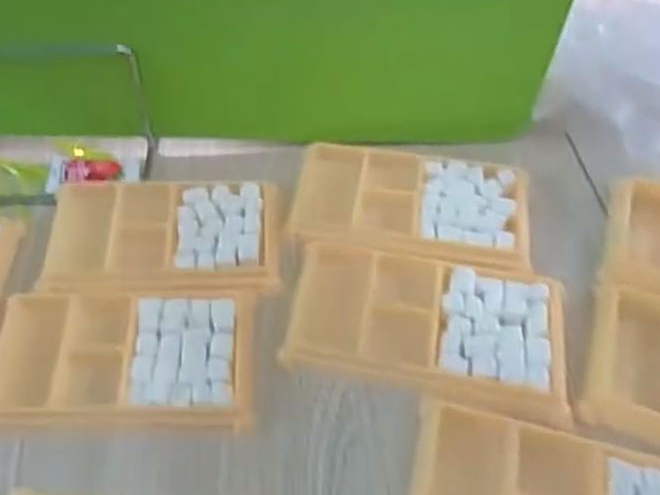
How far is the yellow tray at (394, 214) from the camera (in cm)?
42.1
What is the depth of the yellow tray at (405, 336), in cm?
36.3
